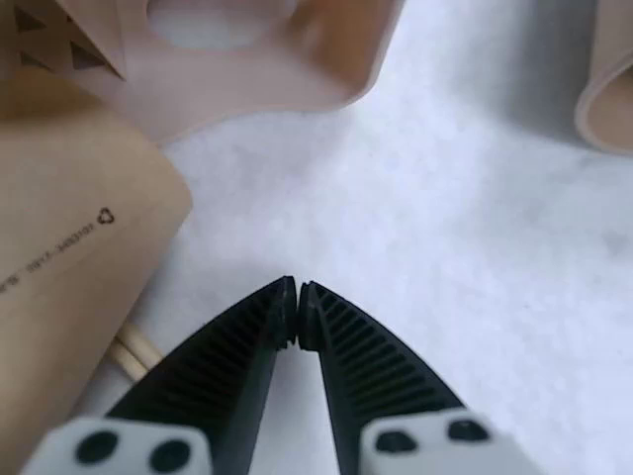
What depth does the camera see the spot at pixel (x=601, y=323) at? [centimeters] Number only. 12.9
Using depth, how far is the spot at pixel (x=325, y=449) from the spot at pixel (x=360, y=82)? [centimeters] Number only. 10.9
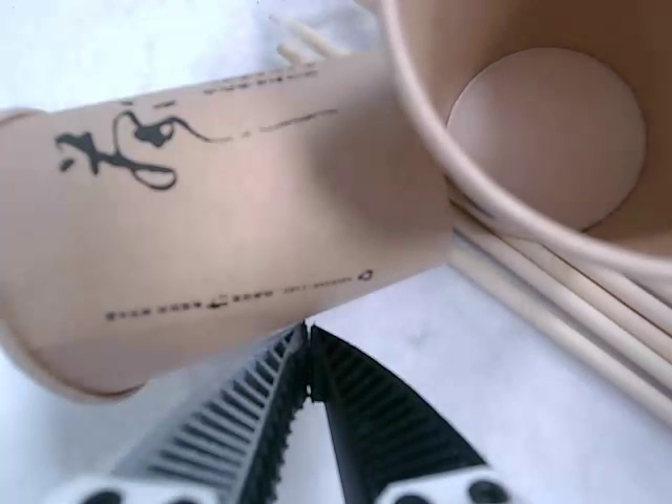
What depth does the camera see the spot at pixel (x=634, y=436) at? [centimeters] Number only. 12.8
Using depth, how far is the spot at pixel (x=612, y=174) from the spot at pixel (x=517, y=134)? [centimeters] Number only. 2.7
